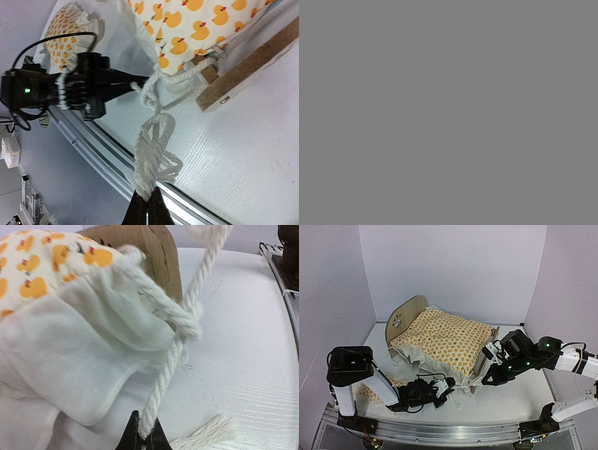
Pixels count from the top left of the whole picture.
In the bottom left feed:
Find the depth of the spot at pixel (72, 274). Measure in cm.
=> Somewhere near 6.7cm.
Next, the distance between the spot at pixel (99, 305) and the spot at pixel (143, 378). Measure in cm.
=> That's roughly 11.8cm.
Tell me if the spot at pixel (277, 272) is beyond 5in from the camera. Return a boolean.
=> true
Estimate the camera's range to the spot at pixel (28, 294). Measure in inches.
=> Somewhere near 2.5in.
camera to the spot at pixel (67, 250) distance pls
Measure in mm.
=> It's about 68mm away.
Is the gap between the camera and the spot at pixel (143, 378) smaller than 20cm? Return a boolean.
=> true
